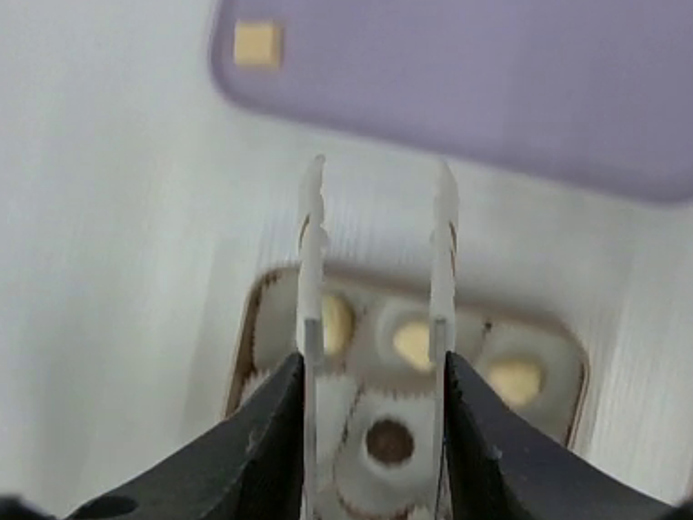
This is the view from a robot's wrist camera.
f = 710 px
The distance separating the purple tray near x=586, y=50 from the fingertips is 12.4 inches.
